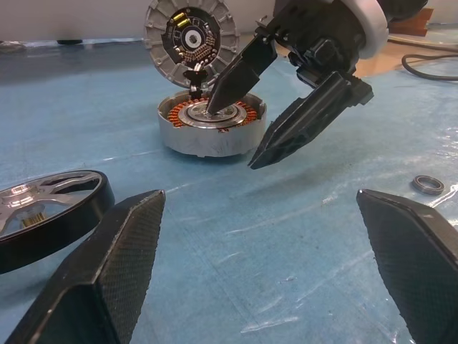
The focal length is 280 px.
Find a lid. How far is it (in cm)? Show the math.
Pixel: (189, 32)
Edge pixels: (145, 44), (238, 44)
Apparent span = 238 - 145 = 93 px
Real span: about 8.9 cm
Distance = focal length * real span / apparent span = 280 * 8.9 / 93 = 26.8 cm
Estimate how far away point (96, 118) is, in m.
0.30
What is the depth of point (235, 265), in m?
0.15
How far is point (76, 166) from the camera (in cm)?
22.4
